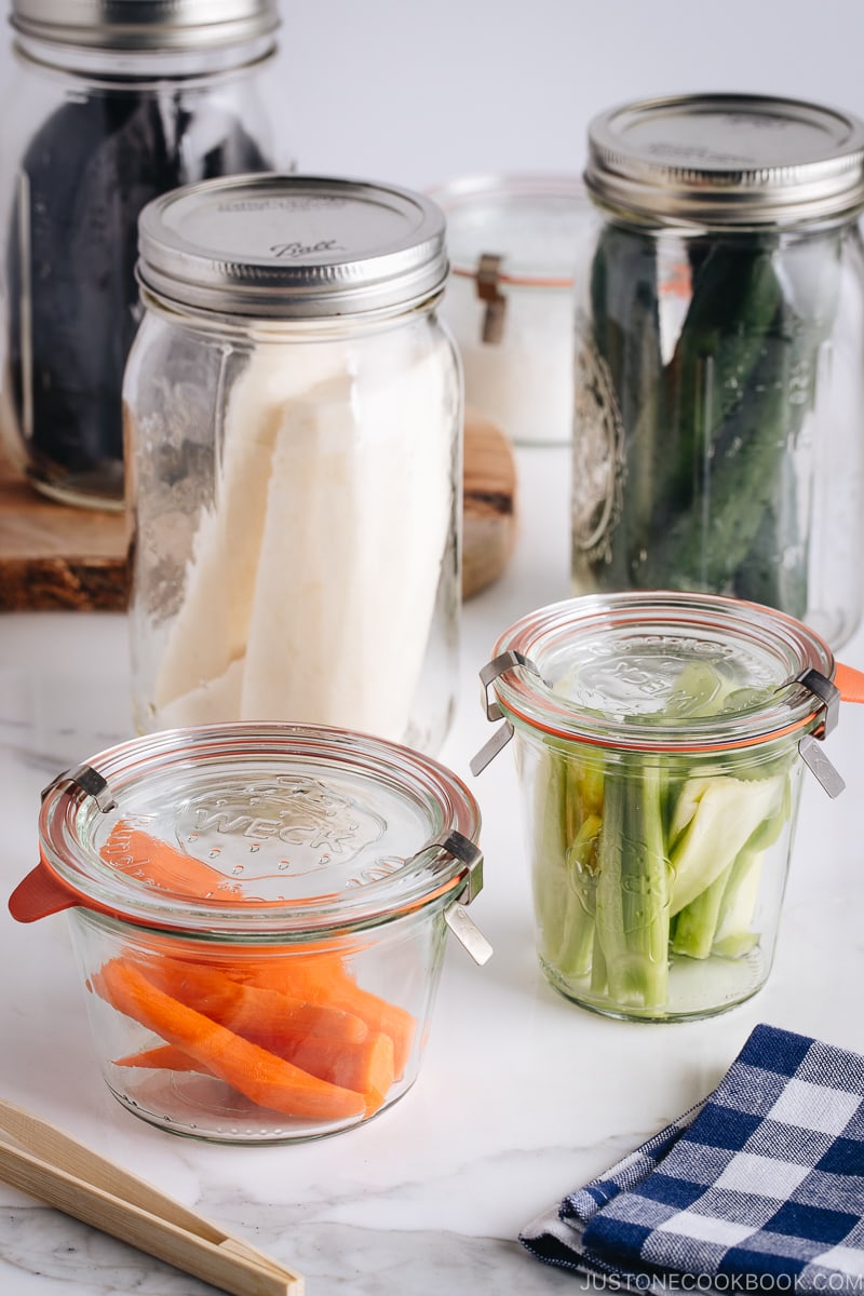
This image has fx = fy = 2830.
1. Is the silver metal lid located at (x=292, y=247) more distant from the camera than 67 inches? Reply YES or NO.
NO
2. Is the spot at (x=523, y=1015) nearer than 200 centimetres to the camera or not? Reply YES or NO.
YES
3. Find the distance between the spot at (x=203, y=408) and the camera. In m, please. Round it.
0.84 metres
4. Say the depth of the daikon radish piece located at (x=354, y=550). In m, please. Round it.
0.83 metres
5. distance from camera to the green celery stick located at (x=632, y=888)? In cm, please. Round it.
74 centimetres
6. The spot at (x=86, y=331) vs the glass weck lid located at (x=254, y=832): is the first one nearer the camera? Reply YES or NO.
NO
